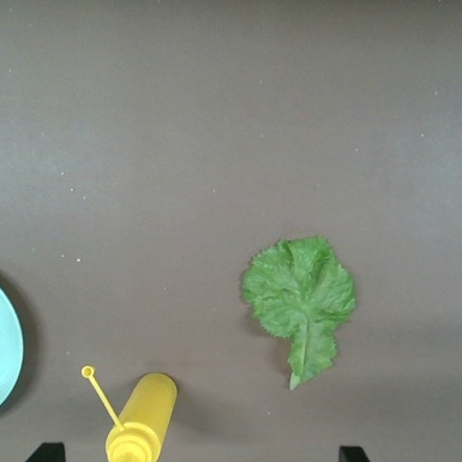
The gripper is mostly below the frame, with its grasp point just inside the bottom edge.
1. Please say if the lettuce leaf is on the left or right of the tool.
right
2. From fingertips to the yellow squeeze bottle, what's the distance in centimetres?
24.5 cm
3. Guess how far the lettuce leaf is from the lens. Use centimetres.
51.1 cm
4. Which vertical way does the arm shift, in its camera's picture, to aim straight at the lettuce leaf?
up
